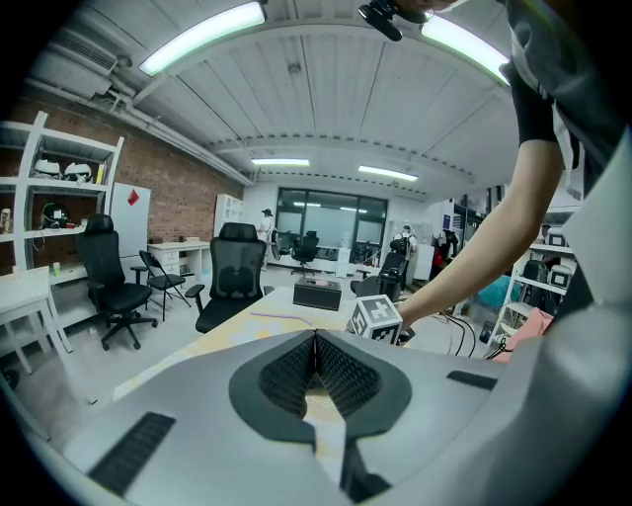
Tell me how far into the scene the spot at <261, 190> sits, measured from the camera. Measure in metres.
About 4.53 metres.
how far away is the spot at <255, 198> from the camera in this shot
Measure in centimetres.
About 456 centimetres.
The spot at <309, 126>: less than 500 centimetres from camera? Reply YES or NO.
YES.
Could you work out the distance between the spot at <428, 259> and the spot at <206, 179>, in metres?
About 6.51 metres.
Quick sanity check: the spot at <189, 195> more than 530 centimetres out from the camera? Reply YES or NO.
NO.
